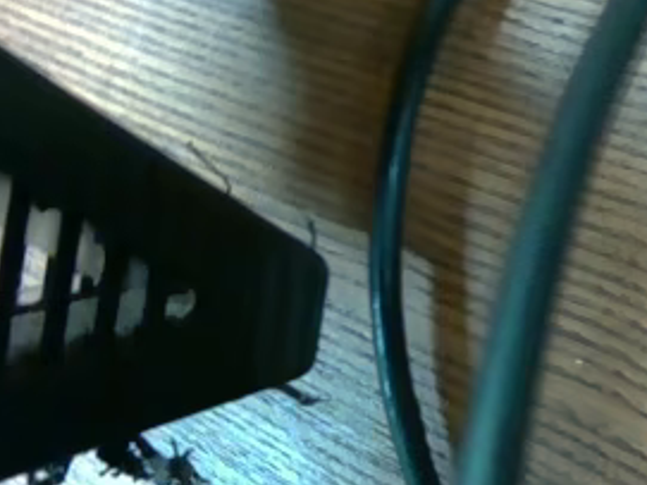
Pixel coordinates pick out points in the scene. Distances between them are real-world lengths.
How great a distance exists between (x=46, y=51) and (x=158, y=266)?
0.118 meters

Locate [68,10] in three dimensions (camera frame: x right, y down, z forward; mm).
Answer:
(-55, -50, 180)

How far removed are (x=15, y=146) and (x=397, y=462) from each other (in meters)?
0.087

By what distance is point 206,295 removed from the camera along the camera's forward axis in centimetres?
8.8

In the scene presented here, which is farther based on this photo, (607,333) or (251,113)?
(251,113)

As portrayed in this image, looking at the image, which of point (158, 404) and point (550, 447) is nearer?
point (158, 404)

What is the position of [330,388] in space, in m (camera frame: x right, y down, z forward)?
(0.002, 0.027, 0.144)

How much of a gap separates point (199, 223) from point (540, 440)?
6.8 centimetres

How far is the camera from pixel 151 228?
83 millimetres

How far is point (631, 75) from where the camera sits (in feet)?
0.365

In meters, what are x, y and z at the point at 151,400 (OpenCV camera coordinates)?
(-0.018, 0.017, 0.086)

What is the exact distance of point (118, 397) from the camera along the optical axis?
0.084m

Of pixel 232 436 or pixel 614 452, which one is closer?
pixel 614 452

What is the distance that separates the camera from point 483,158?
0.125 meters

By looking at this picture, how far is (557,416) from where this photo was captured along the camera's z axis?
0.391 ft

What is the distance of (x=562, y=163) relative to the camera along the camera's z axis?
11.5 cm

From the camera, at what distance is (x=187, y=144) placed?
0.529 ft

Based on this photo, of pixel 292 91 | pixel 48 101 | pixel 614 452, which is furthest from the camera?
pixel 292 91

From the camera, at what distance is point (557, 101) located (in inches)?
4.60

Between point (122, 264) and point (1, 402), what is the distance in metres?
0.017

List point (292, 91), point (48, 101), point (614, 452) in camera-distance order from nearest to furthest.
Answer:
point (48, 101) → point (614, 452) → point (292, 91)

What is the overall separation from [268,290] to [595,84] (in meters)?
0.059
